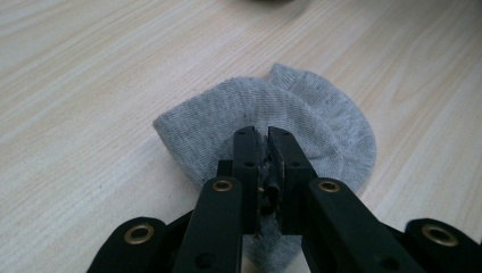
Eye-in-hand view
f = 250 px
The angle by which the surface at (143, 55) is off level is 0°.
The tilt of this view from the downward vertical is 26°.
